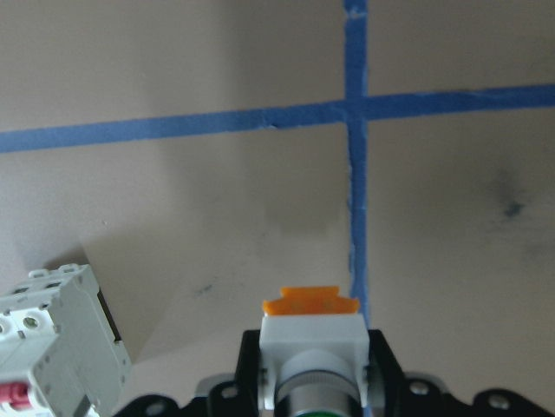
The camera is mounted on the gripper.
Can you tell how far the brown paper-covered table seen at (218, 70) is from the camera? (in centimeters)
About 18.0 centimeters.

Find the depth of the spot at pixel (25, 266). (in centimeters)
Looks like 22.0 centimeters.

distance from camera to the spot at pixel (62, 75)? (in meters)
It's roughly 0.181 meters from the lens.

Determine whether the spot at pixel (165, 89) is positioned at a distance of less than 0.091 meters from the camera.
Nope

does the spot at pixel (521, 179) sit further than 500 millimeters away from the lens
Nope

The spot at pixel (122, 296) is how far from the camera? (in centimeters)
Looks like 22.7 centimeters.

